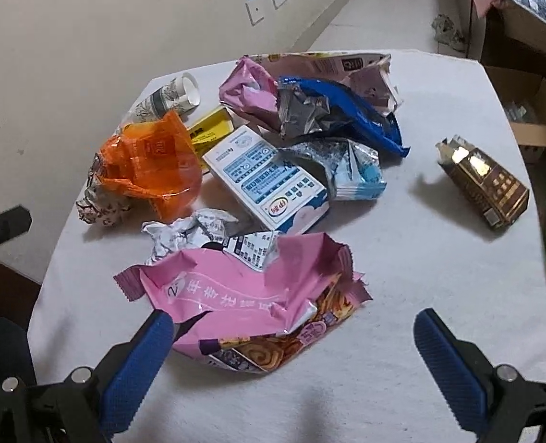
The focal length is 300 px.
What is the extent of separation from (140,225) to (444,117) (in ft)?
1.10

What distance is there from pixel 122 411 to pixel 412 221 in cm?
22.1

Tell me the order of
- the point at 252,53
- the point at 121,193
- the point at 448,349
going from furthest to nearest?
1. the point at 252,53
2. the point at 121,193
3. the point at 448,349

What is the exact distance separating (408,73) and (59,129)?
590 mm

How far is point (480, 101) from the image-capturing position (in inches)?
10.05

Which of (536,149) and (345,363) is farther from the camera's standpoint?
(536,149)

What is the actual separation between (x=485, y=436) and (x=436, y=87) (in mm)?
346

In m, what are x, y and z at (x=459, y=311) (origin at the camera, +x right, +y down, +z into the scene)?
(0.129, 0.063, 0.170)

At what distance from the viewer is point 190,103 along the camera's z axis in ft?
1.12

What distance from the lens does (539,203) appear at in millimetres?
579

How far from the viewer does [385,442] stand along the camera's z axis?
0.14 metres

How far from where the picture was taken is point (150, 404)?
19.3 cm

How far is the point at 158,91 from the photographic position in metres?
0.32

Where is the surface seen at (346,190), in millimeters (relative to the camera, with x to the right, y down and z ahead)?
(51, -22, 200)

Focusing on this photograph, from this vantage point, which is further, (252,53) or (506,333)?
(252,53)

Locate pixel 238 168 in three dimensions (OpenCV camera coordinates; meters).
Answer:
(-0.028, -0.043, 0.236)

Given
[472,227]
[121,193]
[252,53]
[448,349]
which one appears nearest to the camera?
[448,349]

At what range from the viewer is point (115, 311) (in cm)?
24.5

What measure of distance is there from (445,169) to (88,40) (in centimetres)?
63.4

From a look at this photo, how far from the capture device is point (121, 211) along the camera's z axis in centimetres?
28.3

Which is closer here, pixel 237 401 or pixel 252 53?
pixel 237 401

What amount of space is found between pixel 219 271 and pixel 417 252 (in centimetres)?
14.3

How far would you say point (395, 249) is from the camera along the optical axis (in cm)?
20.6
